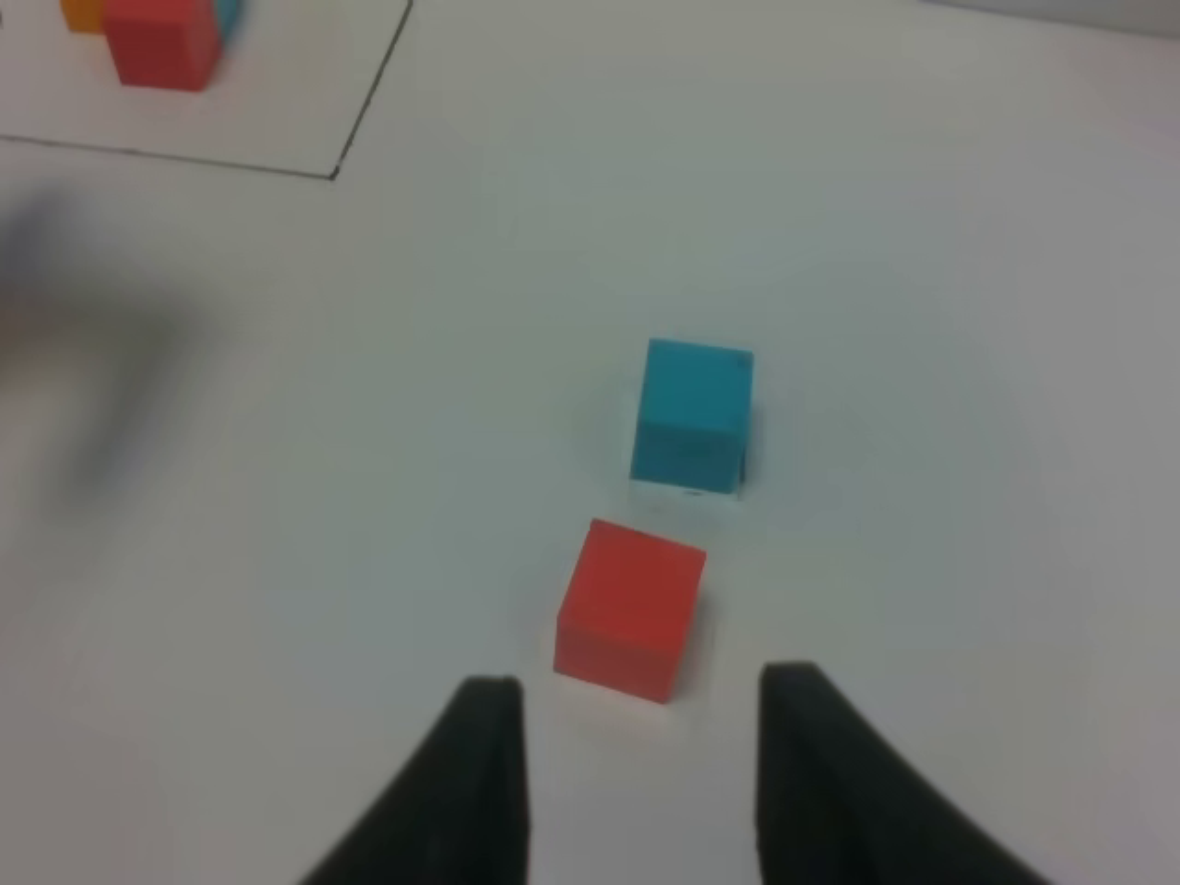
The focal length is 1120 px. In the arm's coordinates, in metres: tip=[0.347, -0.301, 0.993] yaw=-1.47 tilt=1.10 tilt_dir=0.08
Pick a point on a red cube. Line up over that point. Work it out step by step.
Red cube: at (631, 605)
Going straight down, the gripper lands: below the picture
Offset right in the picture ≈ 0.023 m
Offset up in the picture ≈ 0.140 m
Picture right, in the arm's axes = (cos(yaw), sin(yaw)) = (cos(-1.47), sin(-1.47)) = (0.101, -0.995)
Picture up, in the arm's axes = (-sin(yaw), cos(yaw)) = (0.995, 0.101)
Move = offset right · picture right + offset up · picture up = 0.023 · (0.101, -0.995) + 0.140 · (0.995, 0.101) = (0.142, -0.009) m
Goal = tip + move = (0.347, -0.301) + (0.142, -0.009) = (0.489, -0.310) m
Length of the move = √(0.142² + (-0.009)²) = 0.142 m
Lined up to begin with (within 0.02 m)? 0.142 ≥ 0.02, so no
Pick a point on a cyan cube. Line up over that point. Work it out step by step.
Cyan cube: at (696, 412)
Going straight down, the gripper lands: below the picture
Offset right in the picture ≈ 0.050 m
Offset up in the picture ≈ 0.219 m
Picture right, in the arm's axes = (cos(yaw), sin(yaw)) = (cos(-1.47), sin(-1.47)) = (0.101, -0.995)
Picture up, in the arm's axes = (-sin(yaw), cos(yaw)) = (0.995, 0.101)
Move = offset right · picture right + offset up · picture up = 0.050 · (0.101, -0.995) + 0.219 · (0.995, 0.101) = (0.223, -0.028) m
Goal = tip + move = (0.347, -0.301) + (0.223, -0.028) = (0.570, -0.329) m
Length of the move = √(0.223² + (-0.028)²) = 0.225 m
Lined up to begin with (within 0.02 m)? 0.225 ≥ 0.02, so no
